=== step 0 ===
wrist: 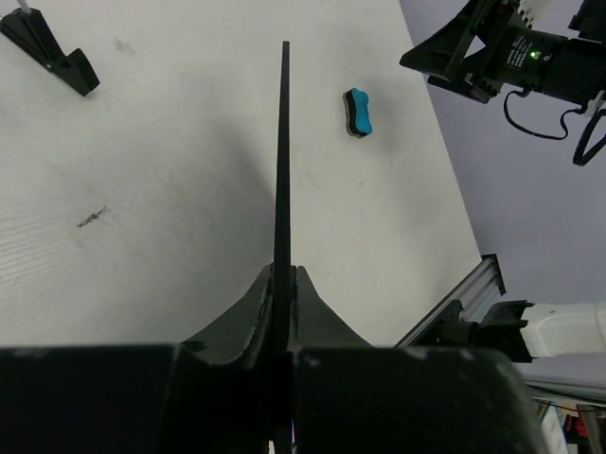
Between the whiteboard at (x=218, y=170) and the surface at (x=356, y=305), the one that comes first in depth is the whiteboard at (x=218, y=170).
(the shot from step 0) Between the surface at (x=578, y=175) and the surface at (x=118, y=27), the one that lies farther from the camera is the surface at (x=578, y=175).
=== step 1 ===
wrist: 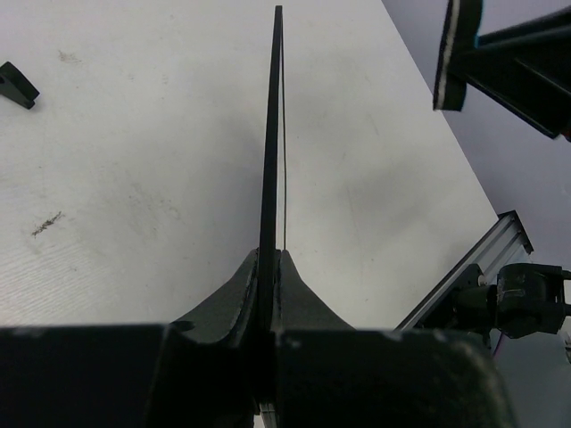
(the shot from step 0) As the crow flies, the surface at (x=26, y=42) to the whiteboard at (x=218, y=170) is 18.7 centimetres.
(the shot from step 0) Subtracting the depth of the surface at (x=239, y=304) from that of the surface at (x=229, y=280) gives 28.2 centimetres.
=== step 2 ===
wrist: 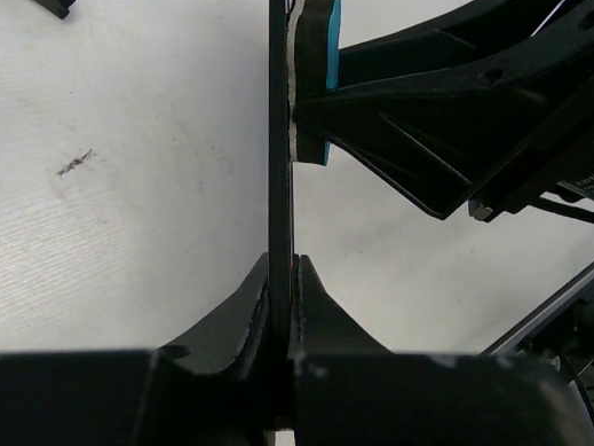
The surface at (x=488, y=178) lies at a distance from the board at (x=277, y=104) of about 9.2 centimetres.
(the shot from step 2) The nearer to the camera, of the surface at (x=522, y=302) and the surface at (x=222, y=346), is the surface at (x=222, y=346).
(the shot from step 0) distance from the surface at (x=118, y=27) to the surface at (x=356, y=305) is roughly 41.7 centimetres
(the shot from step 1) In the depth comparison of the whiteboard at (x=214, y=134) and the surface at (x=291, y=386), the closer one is the surface at (x=291, y=386).
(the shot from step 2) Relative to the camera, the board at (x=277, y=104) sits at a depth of 12.9 centimetres.
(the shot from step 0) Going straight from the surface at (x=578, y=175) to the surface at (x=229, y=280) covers 68.4 centimetres.
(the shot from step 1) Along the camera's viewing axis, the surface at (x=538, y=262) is 72.7 centimetres out.
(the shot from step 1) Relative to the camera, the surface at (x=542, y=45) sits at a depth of 20.1 centimetres.
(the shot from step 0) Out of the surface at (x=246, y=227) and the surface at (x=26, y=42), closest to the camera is the surface at (x=26, y=42).
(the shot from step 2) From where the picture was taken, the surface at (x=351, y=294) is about 38.9 centimetres away.
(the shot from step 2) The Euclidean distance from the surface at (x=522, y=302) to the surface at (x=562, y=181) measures 35.4 centimetres.
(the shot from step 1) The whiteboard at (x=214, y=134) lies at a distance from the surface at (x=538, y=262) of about 72.0 centimetres.
